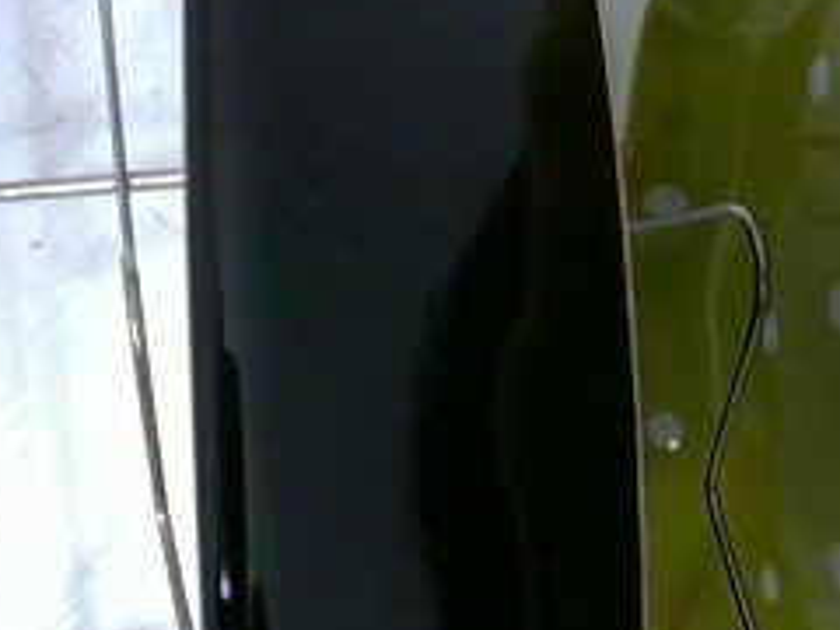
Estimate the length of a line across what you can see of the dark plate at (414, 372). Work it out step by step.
Real span ≈ 2.3 cm
Edges: (202, 464), (636, 447)
Span in pixels = √((636 - 202)² + (464 - 447)²) = 434 px
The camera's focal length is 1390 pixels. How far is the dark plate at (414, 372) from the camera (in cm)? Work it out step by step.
Depth = focal length · real span / span in pixels = 1390 · 2.3 / 434 = 7.4 cm
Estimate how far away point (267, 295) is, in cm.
6.8
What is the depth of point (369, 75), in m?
0.07
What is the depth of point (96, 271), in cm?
28.0
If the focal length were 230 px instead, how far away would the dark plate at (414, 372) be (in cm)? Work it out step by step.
Depth = focal length · real span / span in pixels = 230 · 2.3 / 434 = 1.2 cm
